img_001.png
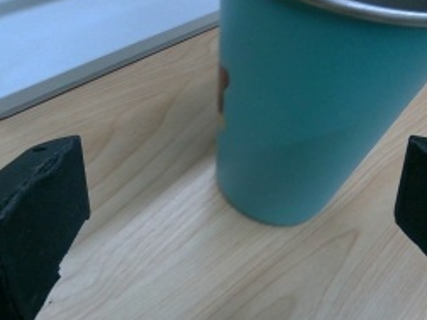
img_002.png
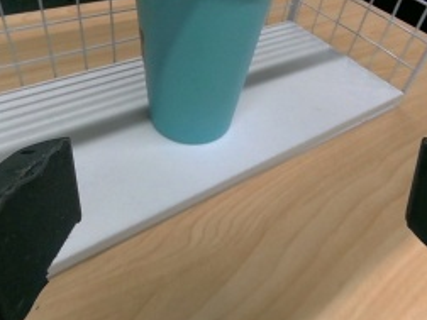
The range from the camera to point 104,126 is 0.265 meters.
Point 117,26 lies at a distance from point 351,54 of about 0.263 meters.
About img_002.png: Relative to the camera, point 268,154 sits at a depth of 0.266 meters.
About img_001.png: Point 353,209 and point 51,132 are 0.167 meters apart.
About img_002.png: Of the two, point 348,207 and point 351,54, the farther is point 351,54.
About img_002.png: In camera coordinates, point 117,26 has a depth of 0.402 meters.
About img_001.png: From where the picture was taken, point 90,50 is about 0.238 meters away.
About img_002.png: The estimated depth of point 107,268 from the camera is 0.203 meters.
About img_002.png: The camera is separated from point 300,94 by 0.327 meters.
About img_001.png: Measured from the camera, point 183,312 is 0.152 meters away.
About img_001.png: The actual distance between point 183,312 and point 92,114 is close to 0.122 meters.
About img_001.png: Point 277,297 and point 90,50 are 0.187 meters apart.
